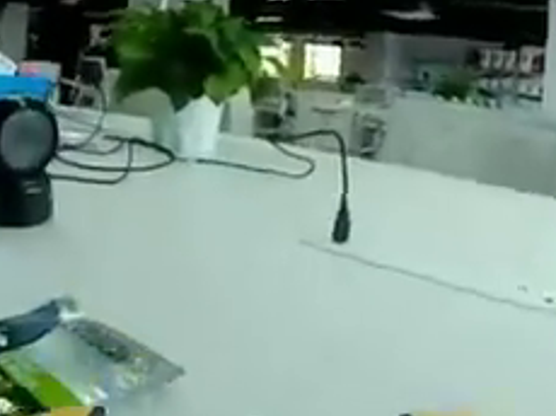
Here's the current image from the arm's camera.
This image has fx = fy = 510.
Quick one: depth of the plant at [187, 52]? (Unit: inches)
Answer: The depth is 36.4 in.
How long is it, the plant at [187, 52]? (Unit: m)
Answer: Best guess, 0.273 m.
